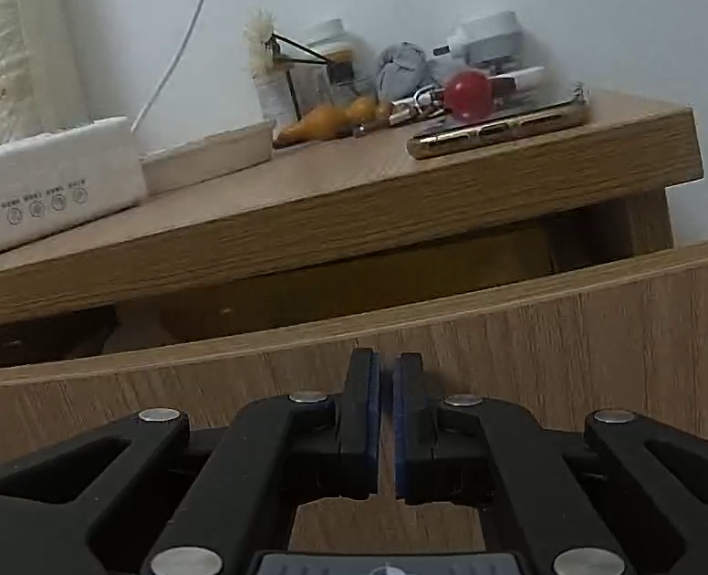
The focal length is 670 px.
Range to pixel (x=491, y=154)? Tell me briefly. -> Roughly 22.3 cm.
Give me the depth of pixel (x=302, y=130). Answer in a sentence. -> I'd estimate 55.6 cm.
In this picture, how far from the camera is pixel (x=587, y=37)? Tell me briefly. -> 60.6 cm from the camera.
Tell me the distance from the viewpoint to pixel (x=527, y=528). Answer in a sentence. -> It's 6.5 cm away.
